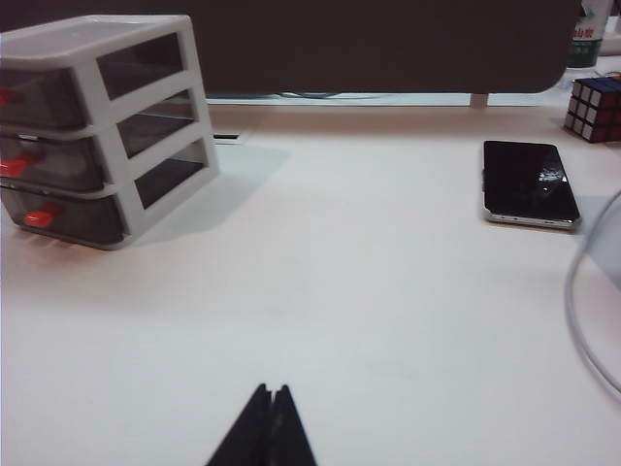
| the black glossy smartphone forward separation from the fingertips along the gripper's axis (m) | 0.328 |
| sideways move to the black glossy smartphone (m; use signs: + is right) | 0.203 |
